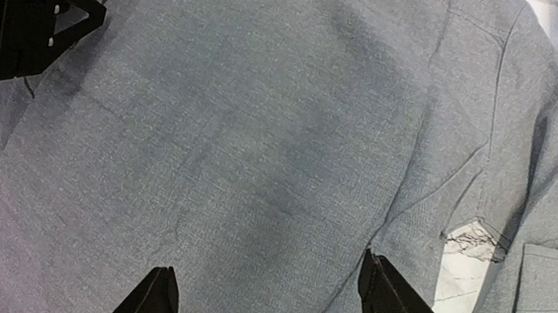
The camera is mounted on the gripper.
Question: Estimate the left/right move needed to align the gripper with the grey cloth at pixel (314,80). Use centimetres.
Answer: My estimate is 3.8 cm right.

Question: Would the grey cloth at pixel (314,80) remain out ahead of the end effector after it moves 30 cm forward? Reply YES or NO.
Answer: NO

